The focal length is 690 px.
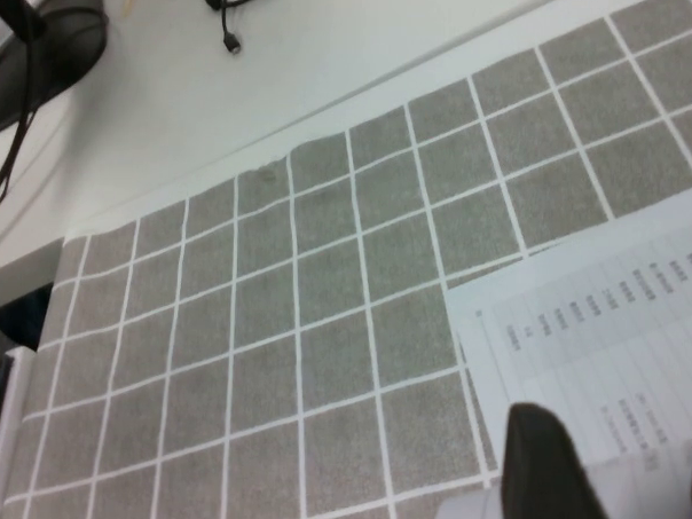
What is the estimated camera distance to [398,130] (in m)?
0.402

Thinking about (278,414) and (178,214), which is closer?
(278,414)

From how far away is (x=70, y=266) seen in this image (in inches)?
18.31

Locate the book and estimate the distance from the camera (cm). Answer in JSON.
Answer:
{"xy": [582, 323], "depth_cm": 27.5}

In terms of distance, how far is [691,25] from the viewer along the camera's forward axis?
34.5 centimetres

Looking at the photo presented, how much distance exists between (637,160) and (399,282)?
0.120 meters

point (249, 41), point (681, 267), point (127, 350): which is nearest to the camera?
point (681, 267)

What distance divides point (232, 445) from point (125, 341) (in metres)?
0.113

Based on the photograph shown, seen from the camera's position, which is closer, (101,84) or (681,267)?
(681,267)

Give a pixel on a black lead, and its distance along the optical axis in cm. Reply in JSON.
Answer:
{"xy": [230, 2], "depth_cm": 60.3}

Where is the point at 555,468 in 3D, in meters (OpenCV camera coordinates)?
(0.027, 0.027, 0.091)

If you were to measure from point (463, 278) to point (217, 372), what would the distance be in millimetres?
134

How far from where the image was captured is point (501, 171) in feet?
1.139

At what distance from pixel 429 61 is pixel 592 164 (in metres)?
0.145

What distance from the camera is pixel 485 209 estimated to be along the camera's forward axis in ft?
1.107

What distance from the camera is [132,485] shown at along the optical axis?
337 millimetres

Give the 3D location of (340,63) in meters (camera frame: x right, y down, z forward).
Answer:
(-0.003, -0.132, 0.472)

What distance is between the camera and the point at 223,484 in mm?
314

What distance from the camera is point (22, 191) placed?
1.906 ft
